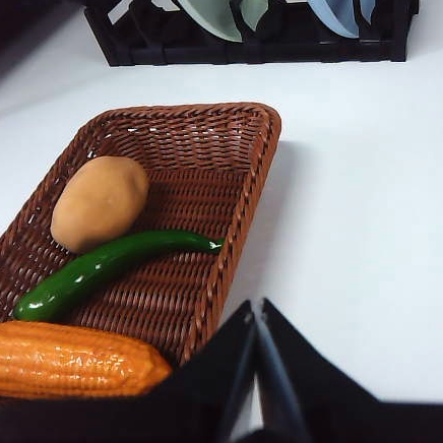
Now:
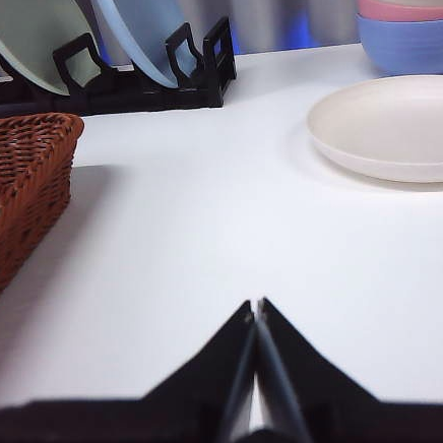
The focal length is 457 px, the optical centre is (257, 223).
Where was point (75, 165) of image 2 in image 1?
hidden
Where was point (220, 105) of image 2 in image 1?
[404, 57]
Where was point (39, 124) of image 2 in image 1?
[235, 114]
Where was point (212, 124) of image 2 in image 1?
[397, 86]
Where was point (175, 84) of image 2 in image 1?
[355, 35]
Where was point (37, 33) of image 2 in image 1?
out of view
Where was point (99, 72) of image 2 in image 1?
[267, 7]
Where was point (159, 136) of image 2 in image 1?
[337, 102]
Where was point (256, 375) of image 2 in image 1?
on the gripper
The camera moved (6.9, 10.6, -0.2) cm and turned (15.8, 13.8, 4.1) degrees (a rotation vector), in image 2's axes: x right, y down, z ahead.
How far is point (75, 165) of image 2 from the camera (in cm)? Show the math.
Same point in image 1: hidden, so can't triangulate
Depth ~ 47.5 cm
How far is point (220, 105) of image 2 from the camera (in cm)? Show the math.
Same point in image 1: (404, 57)
Lens distortion: small
With the camera's turn undone = (404, 57) rotated by (-15.8, -13.8, -4.1) degrees = (277, 189)
Parallax in y = 189 - 105 = 84 px
Pixels from centre = 189 - 223 = -34 px
Depth = (focal length * move down - pixels from centre * move ahead) / parallax = (457 * 10.6 - (-34) * (-0.2)) / 84 = (4844.2 - 6.8) / 84 = 4837.4 / 84 = 57.6 cm
